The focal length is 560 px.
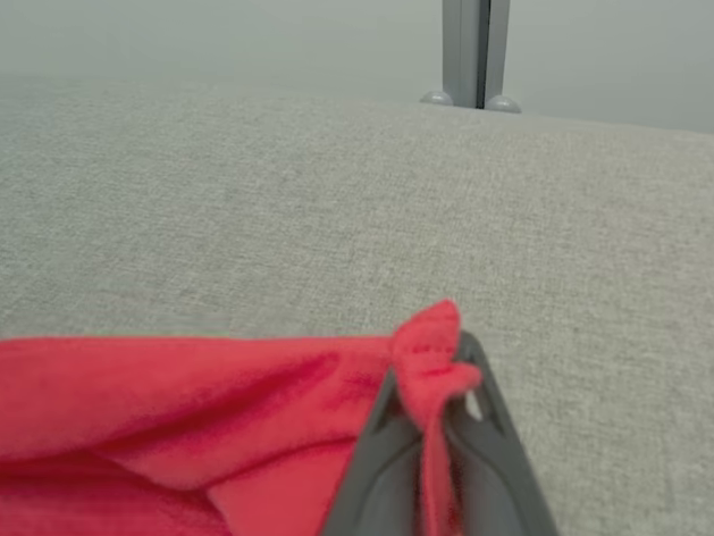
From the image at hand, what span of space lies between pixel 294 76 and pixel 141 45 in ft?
0.617

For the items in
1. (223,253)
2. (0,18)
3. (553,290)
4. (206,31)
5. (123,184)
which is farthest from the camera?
(0,18)

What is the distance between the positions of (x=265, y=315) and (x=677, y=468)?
0.126 m

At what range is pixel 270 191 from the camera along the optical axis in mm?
239

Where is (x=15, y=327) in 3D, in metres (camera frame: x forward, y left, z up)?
(0.187, 0.106, -0.019)

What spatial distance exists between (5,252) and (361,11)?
0.448 metres

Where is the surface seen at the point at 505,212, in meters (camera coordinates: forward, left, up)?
(0.213, -0.058, 0.022)

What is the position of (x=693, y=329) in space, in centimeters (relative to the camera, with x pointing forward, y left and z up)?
(15.8, -10.4, -1.9)

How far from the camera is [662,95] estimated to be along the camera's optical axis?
0.508 meters

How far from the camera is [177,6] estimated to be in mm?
642

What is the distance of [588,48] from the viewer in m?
0.510

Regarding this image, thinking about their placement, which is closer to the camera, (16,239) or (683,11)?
(16,239)

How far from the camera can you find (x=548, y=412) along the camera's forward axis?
140 millimetres

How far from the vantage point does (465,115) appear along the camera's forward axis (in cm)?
29.1

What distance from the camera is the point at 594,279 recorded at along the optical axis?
179 mm

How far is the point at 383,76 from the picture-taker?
0.604m

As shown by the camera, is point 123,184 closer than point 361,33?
Yes

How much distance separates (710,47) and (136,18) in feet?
1.947

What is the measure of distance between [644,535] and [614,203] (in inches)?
5.51

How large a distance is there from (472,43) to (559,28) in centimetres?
8.5

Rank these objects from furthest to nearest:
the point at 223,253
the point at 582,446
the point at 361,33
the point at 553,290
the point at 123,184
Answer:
the point at 361,33 → the point at 123,184 → the point at 223,253 → the point at 553,290 → the point at 582,446

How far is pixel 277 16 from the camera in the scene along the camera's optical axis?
1.987ft

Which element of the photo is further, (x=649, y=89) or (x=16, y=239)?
(x=649, y=89)
